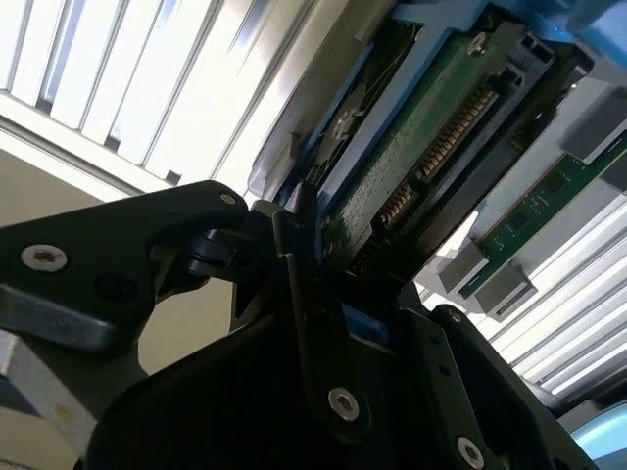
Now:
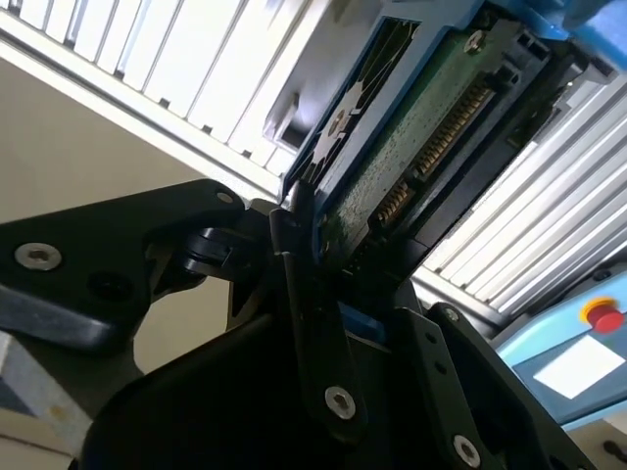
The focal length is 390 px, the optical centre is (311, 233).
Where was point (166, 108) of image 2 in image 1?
[116, 149]
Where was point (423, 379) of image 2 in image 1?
on the gripper
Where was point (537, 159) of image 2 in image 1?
[624, 219]
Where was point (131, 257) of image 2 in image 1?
on the gripper
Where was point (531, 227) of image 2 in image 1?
[604, 301]
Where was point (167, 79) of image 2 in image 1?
[114, 112]
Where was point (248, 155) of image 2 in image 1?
hidden
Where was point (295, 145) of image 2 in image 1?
hidden
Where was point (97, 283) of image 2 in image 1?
on the gripper
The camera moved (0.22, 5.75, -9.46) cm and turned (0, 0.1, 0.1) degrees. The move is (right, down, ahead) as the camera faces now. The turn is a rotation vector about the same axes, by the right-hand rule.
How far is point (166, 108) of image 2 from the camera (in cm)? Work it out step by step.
In image 1: (116, 149)
Lens distortion: small
Corrected for the turn = (116, 149) rotated by (0, -0.1, -0.1) degrees = (115, 149)
Shift in x = 115 - 166 = -51 px
Pixels from centre = 115 - 311 = -196 px
Depth = (focal length * move right - pixels from centre * move ahead) / shift = (390 * 0.22 - (-196) * (-9.46)) / (-51) = (85.8 - 1854.16) / (-51) = -1768.36 / (-51) = 34.7 cm
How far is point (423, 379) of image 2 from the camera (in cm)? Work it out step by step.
In image 1: it moves with the camera, so can't triangulate
Estimated depth: about 8.2 cm
